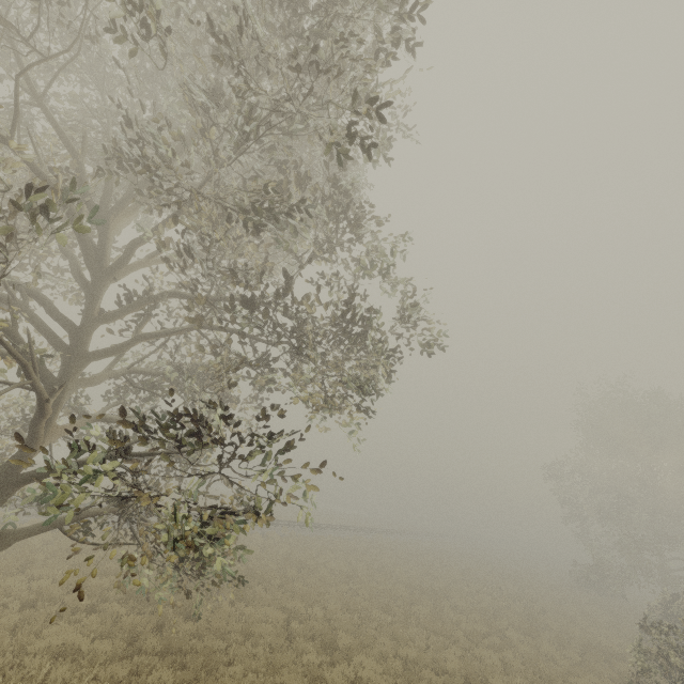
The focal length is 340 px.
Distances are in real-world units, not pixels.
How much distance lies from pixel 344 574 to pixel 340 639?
25.2 ft

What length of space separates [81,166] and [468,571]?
34.3 metres

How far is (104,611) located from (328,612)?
24.7 ft

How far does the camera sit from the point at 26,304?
25.6ft

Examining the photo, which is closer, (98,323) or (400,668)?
(98,323)

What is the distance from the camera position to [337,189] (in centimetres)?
737

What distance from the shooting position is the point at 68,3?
18.9ft

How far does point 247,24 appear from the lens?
421 cm

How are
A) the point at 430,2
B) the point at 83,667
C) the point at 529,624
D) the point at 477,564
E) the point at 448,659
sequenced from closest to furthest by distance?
the point at 430,2 → the point at 83,667 → the point at 448,659 → the point at 529,624 → the point at 477,564

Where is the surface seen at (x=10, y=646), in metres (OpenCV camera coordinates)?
(-7.54, 6.91, 7.77)

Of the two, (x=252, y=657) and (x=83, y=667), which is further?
(x=252, y=657)

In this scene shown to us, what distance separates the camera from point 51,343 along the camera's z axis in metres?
7.84

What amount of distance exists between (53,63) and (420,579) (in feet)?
96.2

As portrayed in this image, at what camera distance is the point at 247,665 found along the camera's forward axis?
29.2 feet

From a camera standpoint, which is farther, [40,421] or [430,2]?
[40,421]

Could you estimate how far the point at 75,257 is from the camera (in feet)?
28.1

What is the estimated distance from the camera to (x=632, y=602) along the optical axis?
105 feet

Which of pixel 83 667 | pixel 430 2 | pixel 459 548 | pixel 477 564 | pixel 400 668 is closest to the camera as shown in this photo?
pixel 430 2

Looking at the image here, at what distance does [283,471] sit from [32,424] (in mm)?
5155

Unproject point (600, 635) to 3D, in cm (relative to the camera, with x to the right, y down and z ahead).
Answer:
(1349, 1533, 1788)

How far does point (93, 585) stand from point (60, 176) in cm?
1259

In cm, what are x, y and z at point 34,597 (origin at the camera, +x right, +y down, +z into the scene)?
(-872, 726, 970)

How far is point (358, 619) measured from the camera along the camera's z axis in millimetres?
13891
